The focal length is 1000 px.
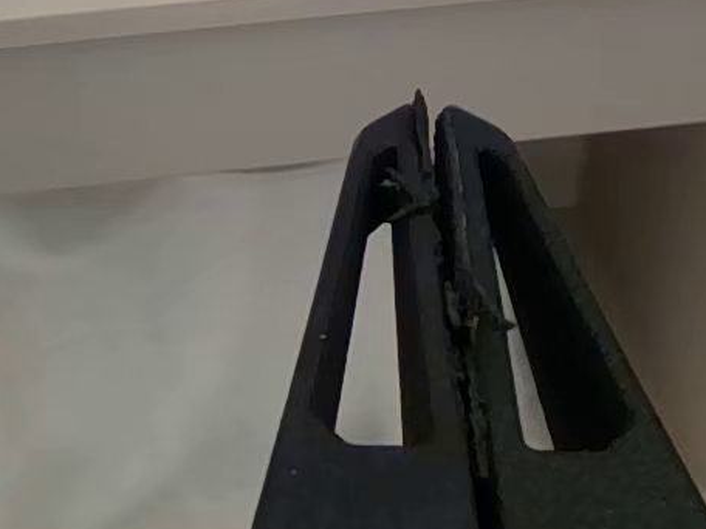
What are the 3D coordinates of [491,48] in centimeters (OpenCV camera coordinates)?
(6.0, -9.7, 44.4)

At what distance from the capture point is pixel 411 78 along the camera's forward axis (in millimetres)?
450

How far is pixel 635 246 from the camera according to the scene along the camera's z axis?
0.85 m

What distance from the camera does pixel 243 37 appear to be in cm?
42.1

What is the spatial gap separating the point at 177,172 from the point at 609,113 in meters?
0.21

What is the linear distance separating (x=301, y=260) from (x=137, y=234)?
0.342ft

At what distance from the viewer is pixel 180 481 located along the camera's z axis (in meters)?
0.73

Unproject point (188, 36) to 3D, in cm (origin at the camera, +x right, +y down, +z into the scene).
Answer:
(-7.1, -9.7, 41.7)

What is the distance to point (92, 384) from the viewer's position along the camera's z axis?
70.2cm

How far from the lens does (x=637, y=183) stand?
0.82 meters

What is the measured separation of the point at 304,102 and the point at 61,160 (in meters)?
0.12

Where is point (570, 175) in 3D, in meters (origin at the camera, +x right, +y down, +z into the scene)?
(0.203, -0.086, 0.954)

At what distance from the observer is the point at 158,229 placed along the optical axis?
0.63m

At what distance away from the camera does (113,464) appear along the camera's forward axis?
0.73 m

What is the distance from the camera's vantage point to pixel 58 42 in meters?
0.41

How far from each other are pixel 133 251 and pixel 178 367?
0.10 meters
